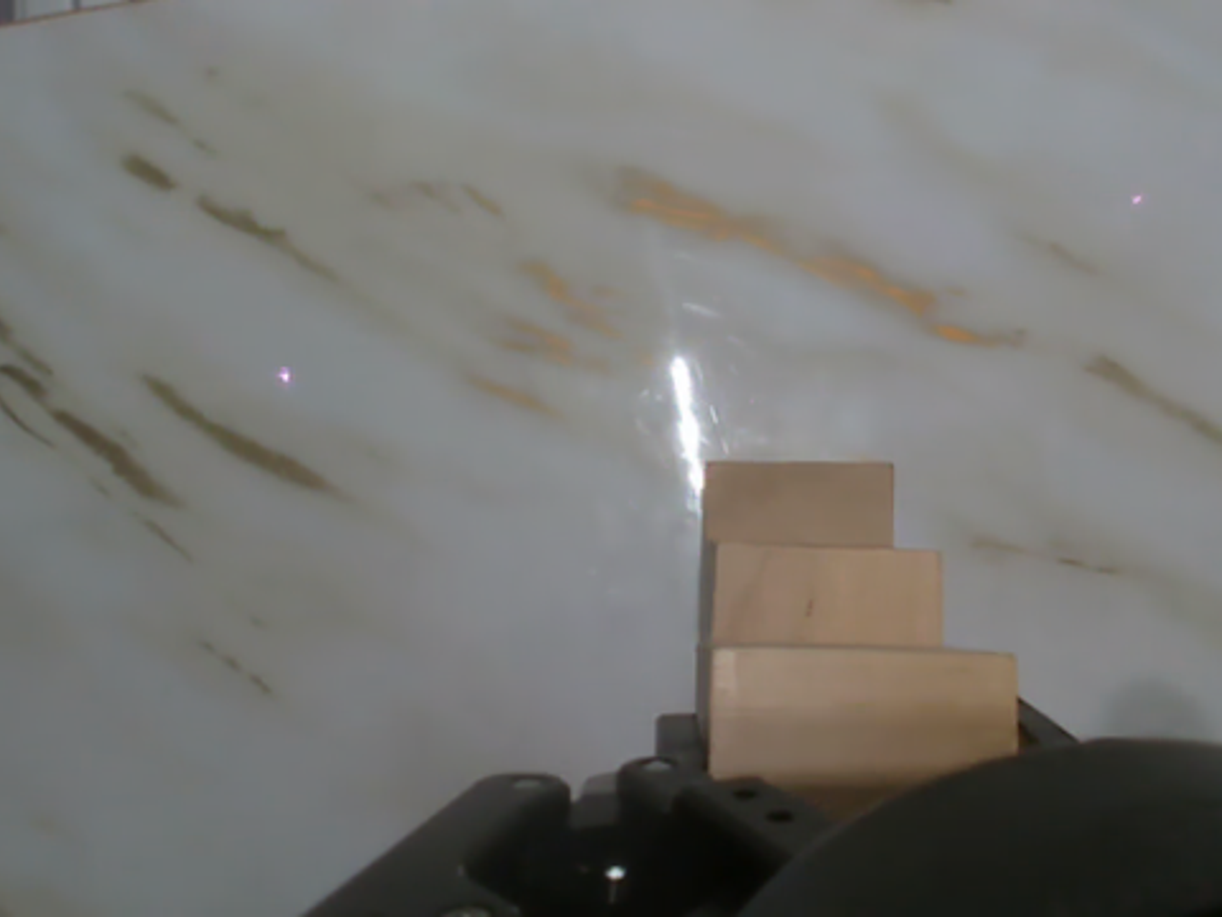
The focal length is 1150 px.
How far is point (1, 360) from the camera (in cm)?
36.1
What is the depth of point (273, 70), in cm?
36.8
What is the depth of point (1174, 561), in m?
0.33
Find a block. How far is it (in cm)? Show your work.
Pixel: (810, 597)
Edges: (714, 593), (940, 597)
Apparent size = sqrt((940 - 714)^2 + (597 - 593)^2) = 226 px
True size: about 4.7 cm
Distance = focal length * true size / apparent size = 1150 * 4.7 / 226 = 23.9 cm
